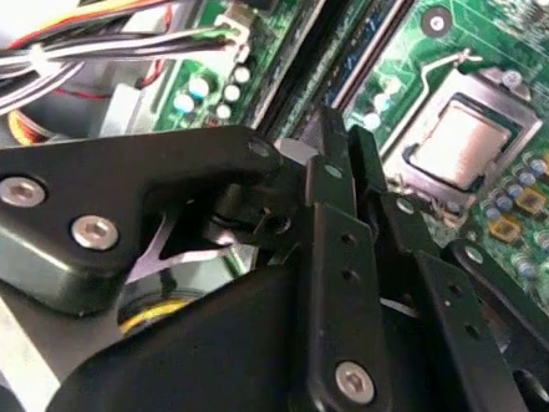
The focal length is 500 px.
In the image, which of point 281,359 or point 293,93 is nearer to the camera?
point 281,359

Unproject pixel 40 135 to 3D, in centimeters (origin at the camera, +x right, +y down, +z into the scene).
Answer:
(-9.4, -2.9, 20.1)

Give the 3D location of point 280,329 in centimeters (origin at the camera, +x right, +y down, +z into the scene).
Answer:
(0.1, 1.9, 7.9)

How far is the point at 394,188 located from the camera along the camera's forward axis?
0.22 metres

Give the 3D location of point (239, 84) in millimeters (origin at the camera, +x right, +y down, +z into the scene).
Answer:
(-14, -48, 193)

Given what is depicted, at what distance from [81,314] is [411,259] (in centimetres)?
6.4

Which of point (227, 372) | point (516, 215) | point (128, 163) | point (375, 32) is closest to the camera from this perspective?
point (227, 372)

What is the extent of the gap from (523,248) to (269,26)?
16.2 cm

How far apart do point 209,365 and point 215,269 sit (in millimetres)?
209

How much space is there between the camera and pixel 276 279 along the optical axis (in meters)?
0.09

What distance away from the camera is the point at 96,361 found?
6.3 cm

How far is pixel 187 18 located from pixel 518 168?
0.15 m

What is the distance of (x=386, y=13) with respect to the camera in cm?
17.6

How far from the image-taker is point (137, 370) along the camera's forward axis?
0.06m

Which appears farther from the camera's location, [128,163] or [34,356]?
[128,163]

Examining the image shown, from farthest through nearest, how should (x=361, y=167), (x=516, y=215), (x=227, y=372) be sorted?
(x=516, y=215), (x=361, y=167), (x=227, y=372)

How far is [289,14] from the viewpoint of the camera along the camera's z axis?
18.1 centimetres

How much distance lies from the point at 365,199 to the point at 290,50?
0.233 ft

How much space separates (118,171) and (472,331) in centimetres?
6.9

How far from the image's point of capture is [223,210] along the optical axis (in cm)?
11.1

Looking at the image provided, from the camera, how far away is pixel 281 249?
0.362 ft

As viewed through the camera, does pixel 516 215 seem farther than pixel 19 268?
Yes

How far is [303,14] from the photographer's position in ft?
0.57
